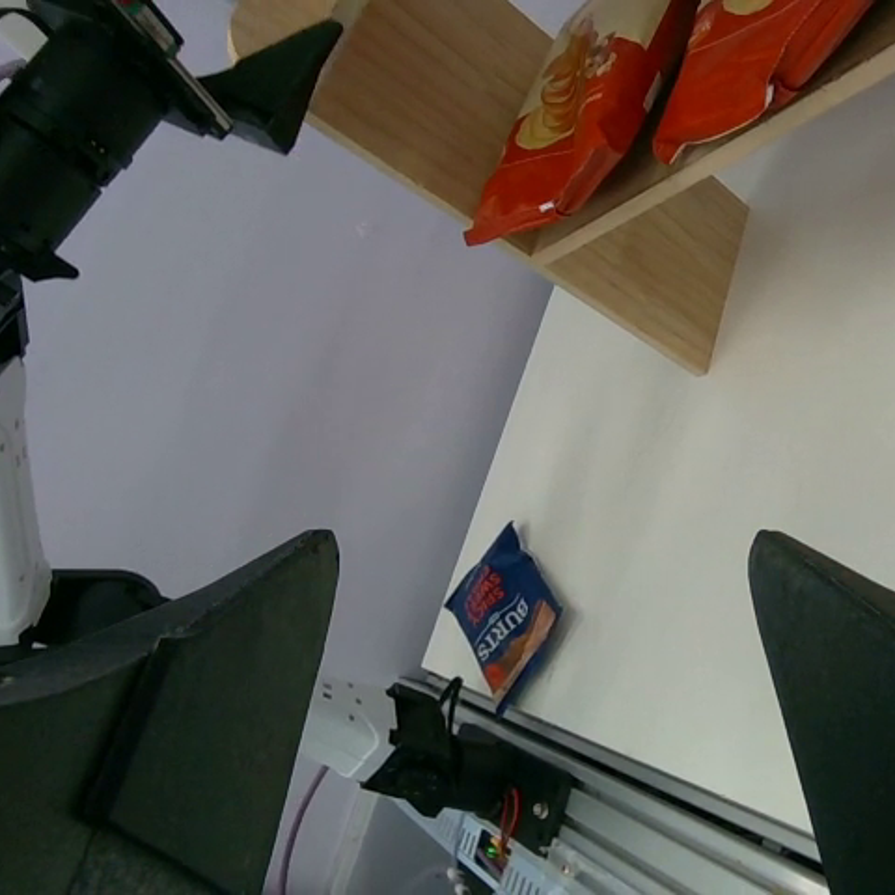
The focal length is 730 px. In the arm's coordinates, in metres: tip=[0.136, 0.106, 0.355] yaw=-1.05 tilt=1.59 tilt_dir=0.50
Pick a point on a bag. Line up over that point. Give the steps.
Bag: at (612, 56)
Going straight down, the gripper lands: right of the image
Offset right in the image: about -0.012 m
Offset up in the image: about 0.400 m
Image right, in the arm's axes = (cos(yaw), sin(yaw)) = (cos(-1.05), sin(-1.05)) = (0.498, -0.867)
Image up, in the arm's axes = (-sin(yaw), cos(yaw)) = (0.867, 0.498)
Move = offset right * image right + offset up * image up = -0.012 * (0.498, -0.867) + 0.400 * (0.867, 0.498) = (0.341, 0.210) m
Target = tip + move = (0.136, 0.106) + (0.341, 0.210) = (0.477, 0.316) m
Length of the move = sqrt(0.341^2 + 0.210^2) = 0.400 m
Already lined up (within 0.02 m)? 0.400 >= 0.02, so no
